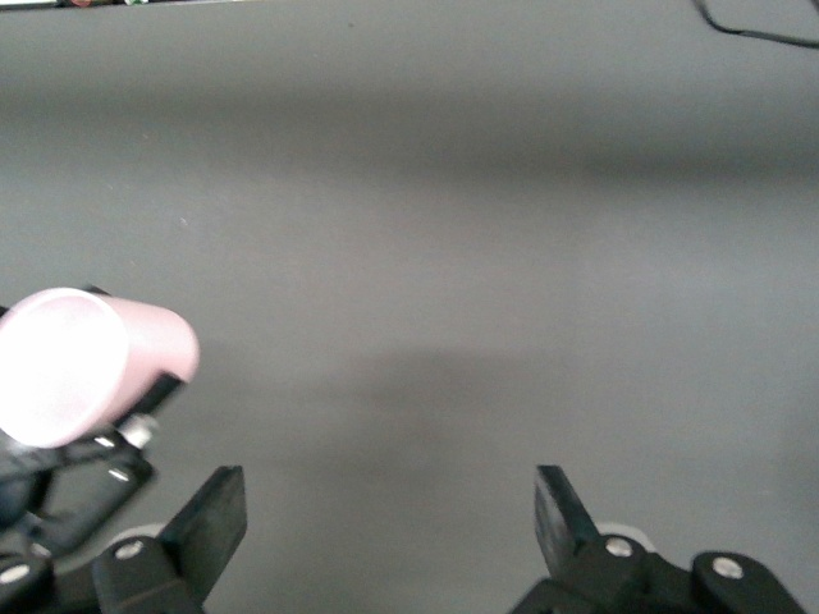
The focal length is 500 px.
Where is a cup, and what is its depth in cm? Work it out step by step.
Pixel: (90, 363)
Edge pixels: (99, 294), (99, 427)
Size in pixels = 427 - 294 = 133 px
Actual size ≈ 6.9 cm
Distance = focal length × actual size / size in pixels = 500 × 6.9 / 133 = 25.9 cm
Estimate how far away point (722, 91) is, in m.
0.480
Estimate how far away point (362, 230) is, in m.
0.542
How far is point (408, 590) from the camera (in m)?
0.563
